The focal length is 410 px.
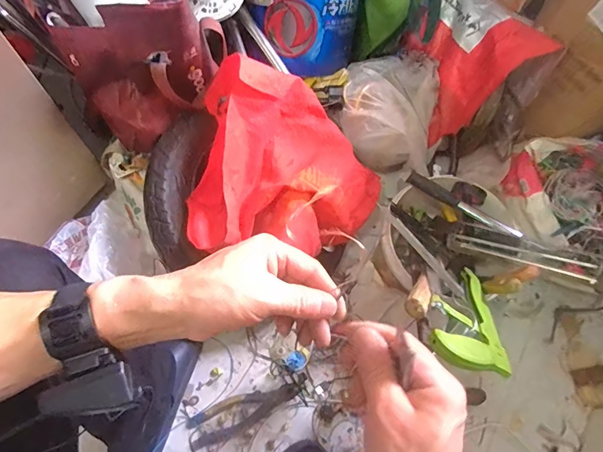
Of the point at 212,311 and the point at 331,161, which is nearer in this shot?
the point at 212,311

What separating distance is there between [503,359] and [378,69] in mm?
590

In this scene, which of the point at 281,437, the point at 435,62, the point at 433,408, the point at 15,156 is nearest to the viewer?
the point at 433,408

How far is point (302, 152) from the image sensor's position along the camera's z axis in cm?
67.9

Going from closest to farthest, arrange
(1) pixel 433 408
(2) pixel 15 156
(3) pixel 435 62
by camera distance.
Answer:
(1) pixel 433 408, (2) pixel 15 156, (3) pixel 435 62

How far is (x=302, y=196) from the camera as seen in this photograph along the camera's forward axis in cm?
61.2

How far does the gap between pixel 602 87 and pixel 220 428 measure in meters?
0.885

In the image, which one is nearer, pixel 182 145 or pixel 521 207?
pixel 182 145

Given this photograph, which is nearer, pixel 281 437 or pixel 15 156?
pixel 15 156

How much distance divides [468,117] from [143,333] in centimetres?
72.0

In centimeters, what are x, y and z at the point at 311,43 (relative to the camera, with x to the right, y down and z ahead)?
(1.8, -35.2, 78.6)

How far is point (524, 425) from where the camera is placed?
77.1 centimetres

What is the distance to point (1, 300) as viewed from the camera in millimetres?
286

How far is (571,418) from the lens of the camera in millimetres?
776

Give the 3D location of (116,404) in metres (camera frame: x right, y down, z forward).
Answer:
(-0.133, 0.128, 0.284)

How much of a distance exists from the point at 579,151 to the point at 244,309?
79.5 centimetres

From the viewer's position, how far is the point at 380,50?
86.6 centimetres

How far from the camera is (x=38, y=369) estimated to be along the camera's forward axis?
0.288 m

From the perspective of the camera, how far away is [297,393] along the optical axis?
0.736m

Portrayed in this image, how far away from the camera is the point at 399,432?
0.871 feet

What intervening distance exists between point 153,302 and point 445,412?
0.210 m

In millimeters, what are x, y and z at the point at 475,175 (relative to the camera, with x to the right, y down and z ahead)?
(343, -100, 828)

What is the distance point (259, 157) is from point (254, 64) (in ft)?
0.471
